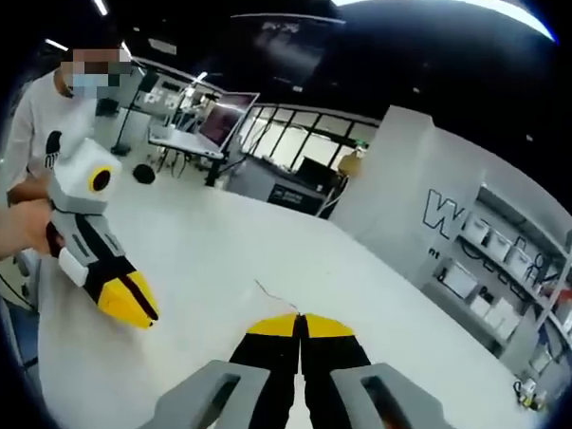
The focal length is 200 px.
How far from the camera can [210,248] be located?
1.251ft

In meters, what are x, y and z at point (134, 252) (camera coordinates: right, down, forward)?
(-0.246, 0.059, 0.249)

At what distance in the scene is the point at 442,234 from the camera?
6.537 ft

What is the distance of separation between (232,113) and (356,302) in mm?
728

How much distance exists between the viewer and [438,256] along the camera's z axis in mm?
1954

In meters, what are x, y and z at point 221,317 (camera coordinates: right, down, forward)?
(-0.092, 0.143, 0.243)

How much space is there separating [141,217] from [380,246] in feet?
8.828

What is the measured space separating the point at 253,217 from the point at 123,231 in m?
0.429

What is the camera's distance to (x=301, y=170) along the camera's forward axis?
155.53 inches

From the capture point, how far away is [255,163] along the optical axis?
260.4cm

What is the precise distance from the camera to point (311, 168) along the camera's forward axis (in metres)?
3.786

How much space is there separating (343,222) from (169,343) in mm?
2833

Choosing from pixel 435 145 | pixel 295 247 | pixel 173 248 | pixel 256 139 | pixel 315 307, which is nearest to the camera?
pixel 173 248

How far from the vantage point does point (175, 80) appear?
433.3cm

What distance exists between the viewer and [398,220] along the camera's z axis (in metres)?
2.367

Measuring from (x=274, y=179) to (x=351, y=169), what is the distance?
3.544 feet

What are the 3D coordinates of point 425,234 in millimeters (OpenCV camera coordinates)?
(1828, 256, 2156)

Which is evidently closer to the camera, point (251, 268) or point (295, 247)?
point (251, 268)

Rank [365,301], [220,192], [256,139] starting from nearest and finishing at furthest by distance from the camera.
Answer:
[365,301]
[220,192]
[256,139]

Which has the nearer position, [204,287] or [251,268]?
[204,287]

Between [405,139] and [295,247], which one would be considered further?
[405,139]

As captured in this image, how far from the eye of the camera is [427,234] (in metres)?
2.137

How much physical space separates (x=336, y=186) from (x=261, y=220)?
2.365 m
